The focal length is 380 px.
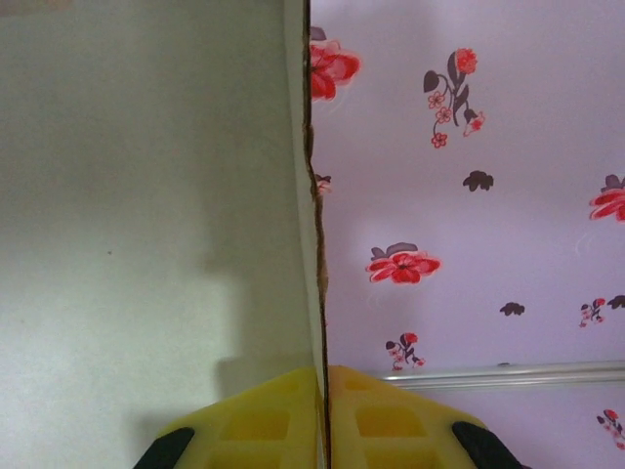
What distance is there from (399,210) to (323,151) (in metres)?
0.143

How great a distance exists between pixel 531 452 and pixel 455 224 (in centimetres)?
41.6

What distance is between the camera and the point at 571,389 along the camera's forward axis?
70.8 cm

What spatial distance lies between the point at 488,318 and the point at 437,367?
16.0cm

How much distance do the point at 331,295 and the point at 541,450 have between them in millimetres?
436

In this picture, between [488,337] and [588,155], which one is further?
[488,337]

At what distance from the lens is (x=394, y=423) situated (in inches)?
2.81

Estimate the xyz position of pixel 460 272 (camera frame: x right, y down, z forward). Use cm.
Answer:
(23.6, 6.0, 61.7)

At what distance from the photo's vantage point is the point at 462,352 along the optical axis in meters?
0.726

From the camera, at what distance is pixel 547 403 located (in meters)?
0.694

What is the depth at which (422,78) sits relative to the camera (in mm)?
456

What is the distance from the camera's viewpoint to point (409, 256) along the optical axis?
0.606 m

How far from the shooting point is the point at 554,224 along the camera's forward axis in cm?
55.4

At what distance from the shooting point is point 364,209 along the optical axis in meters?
0.563

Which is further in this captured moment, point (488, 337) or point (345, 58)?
point (488, 337)

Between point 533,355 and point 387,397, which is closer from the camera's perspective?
point 387,397

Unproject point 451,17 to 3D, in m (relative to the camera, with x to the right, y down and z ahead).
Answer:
(0.152, -0.242, 0.419)

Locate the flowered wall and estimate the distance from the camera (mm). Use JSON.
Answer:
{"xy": [469, 147], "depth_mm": 499}
